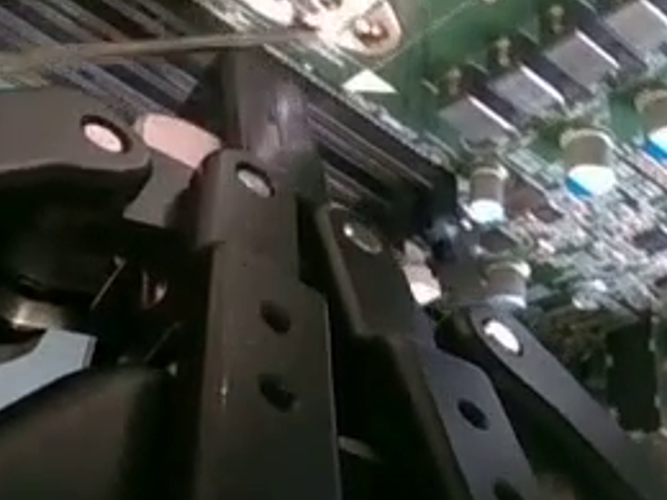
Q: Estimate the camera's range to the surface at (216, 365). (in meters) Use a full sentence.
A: Relative to the camera, the surface at (216, 365) sits at a depth of 0.084 m.
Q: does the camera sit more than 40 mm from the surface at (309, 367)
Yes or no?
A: Yes
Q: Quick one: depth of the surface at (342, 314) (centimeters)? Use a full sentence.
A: The distance from the camera to the surface at (342, 314) is 10.9 cm.
